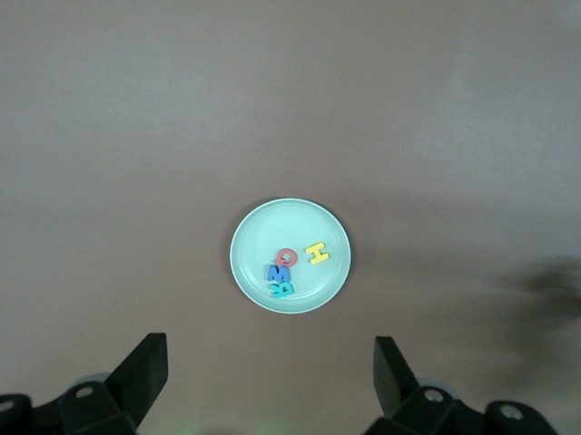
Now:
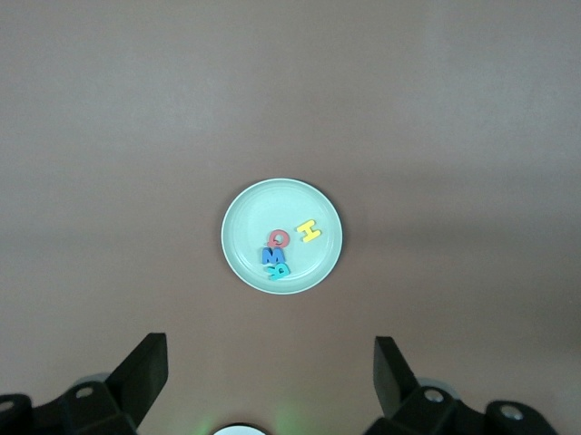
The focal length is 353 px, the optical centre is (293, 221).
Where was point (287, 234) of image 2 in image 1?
[295, 253]
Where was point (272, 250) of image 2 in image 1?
[279, 268]
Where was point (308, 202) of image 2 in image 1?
[320, 225]
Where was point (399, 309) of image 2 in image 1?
[397, 340]
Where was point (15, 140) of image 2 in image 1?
[36, 129]
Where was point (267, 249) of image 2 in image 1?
[273, 267]
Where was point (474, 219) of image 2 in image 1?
[479, 260]
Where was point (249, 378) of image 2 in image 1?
[238, 393]
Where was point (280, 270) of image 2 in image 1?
[284, 289]
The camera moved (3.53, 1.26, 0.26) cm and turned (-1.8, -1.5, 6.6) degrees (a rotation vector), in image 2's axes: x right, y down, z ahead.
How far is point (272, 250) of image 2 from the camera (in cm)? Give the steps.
Match in image 1: (279, 268)
Lens distortion: small
Without the rotation = (279, 268) rotated by (1.8, 1.5, -6.6) degrees = (293, 258)
Shift in x = 293 − 272 = 21 px
Pixels from centre = 293 − 293 = 0 px
Depth = (focal length × move right − pixels from centre × move ahead) / shift = (353 × 3.53 − 0 × 0.26) / 21 = (1246.09 − 0) / 21 = 1246.09 / 21 = 59.3 cm
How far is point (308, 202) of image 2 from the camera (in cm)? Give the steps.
Match in image 1: (320, 225)
Lens distortion: small
Without the rotation = (320, 225) rotated by (1.8, 1.5, -6.6) degrees = (329, 210)
Shift in x = 329 − 308 = 21 px
Pixels from centre = 329 − 293 = 36 px
Depth = (focal length × move right − pixels from centre × move ahead) / shift = (353 × 3.53 − 36 × 0.26) / 21 = (1246.09 − 9.36) / 21 = 1236.73 / 21 = 58.9 cm
